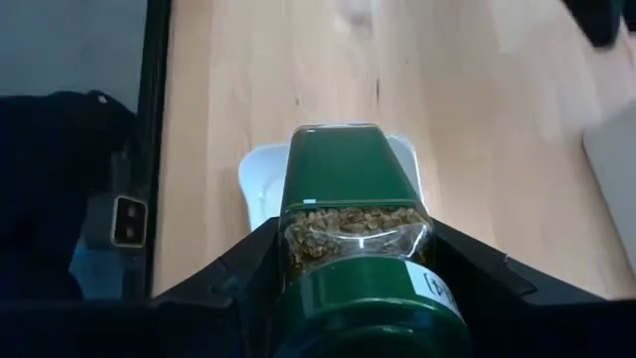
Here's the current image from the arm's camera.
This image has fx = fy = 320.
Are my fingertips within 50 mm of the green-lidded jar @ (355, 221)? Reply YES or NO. YES
